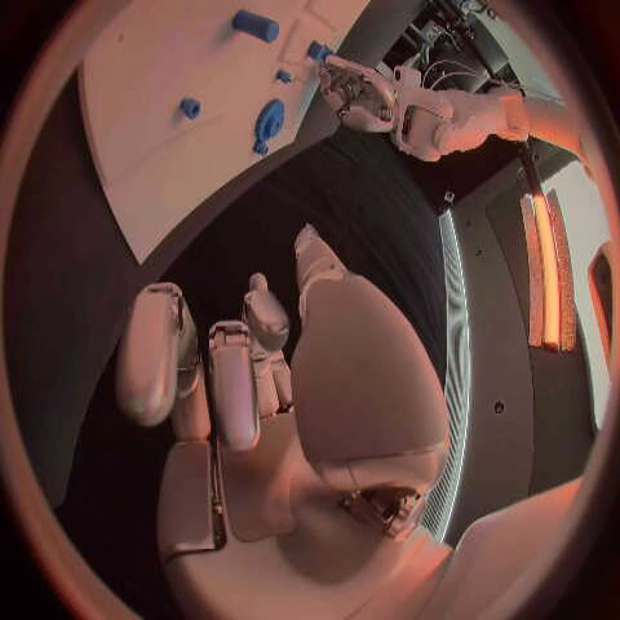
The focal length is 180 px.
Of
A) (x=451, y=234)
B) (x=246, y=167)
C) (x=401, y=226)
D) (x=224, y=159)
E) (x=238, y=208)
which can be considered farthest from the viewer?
(x=451, y=234)

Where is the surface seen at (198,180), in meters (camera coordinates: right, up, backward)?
(-0.137, 0.134, -0.175)

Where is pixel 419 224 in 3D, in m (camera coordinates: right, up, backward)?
(1.183, 0.713, -1.493)

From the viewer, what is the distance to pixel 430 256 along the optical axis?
56.16 inches

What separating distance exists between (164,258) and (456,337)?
6.241 ft

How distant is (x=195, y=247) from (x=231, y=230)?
0.278 feet

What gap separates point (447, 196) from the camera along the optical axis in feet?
6.374

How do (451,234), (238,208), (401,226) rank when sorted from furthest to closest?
(451,234) → (401,226) → (238,208)

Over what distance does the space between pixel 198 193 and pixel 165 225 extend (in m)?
0.057

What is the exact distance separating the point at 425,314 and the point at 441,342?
0.299 m

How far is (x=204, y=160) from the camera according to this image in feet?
0.532

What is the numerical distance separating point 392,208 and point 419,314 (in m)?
0.715

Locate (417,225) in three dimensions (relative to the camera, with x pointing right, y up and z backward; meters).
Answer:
(1.135, 0.681, -1.456)

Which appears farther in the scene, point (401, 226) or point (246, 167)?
point (401, 226)

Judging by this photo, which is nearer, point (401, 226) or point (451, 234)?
point (401, 226)

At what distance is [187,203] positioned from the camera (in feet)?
0.605

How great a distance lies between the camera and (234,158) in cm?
21.3

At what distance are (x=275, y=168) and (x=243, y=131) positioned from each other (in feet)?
0.824

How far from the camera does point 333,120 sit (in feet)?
1.581

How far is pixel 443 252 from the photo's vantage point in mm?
1739

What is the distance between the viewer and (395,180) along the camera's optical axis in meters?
1.519

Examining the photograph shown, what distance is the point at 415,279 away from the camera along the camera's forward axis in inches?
44.08
